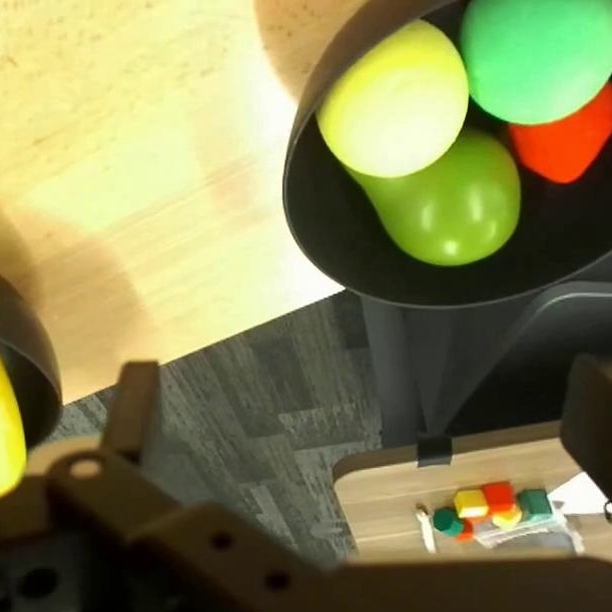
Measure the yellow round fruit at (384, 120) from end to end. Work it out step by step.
True size ≈ 5.8 cm
Edge pixels: (340, 159), (459, 56)
Size in pixels = √((459 − 340)² + (159 − 56)²) = 157 px
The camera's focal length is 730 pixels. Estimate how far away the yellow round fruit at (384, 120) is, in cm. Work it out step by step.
Depth = focal length × true size / size in pixels = 730 × 5.8 / 157 = 27.0 cm
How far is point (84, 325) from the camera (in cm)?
47.6
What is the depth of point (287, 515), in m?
2.902
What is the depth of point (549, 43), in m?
0.267
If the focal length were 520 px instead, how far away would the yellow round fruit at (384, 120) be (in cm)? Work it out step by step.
Depth = focal length × true size / size in pixels = 520 × 5.8 / 157 = 19.2 cm
